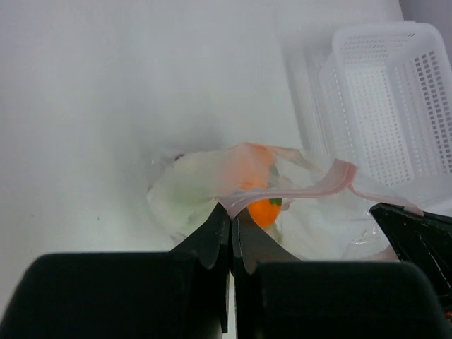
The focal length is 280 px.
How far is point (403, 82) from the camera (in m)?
0.605
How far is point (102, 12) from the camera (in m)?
0.450
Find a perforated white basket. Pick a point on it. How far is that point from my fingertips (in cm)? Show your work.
Where the fingertips would meet: pixel (231, 205), depth ≈ 14.9 cm
Perforated white basket: pixel (385, 77), depth ≈ 61.9 cm
Forward = object depth - fingertip depth = 61.9 - 14.9 = 47.0 cm
Right of the fingertips ≈ 35.2 cm
Down from the fingertips ≈ -22.9 cm
Total distance = √(forward² + right² + down²) = √(47.0² + 35.2² + (-22.9)²) = 63.0 cm
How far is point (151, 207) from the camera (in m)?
0.444
